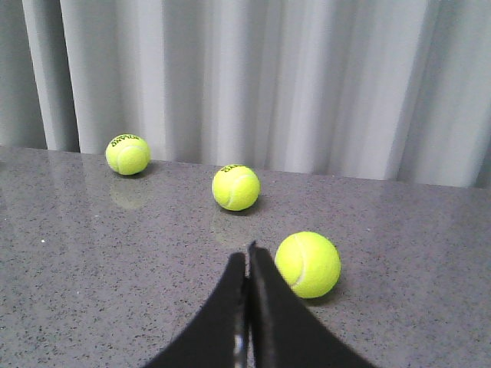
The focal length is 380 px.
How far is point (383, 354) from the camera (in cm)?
34.2
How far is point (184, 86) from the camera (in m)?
0.66
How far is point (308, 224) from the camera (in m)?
0.53
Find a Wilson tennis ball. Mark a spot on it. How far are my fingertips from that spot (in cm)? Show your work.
Where the fingertips would meet: pixel (252, 278), depth: about 11.7 cm
Wilson tennis ball: pixel (308, 261), depth: about 36.9 cm
Forward = object depth - fingertip depth = 36.9 - 11.7 = 25.2 cm
Right of the fingertips: about 6.0 cm
Down from the fingertips: about 5.2 cm
Straight-line distance = sqrt(forward^2 + right^2 + down^2) = sqrt(25.2^2 + 6.0^2 + 5.2^2) = 26.4 cm
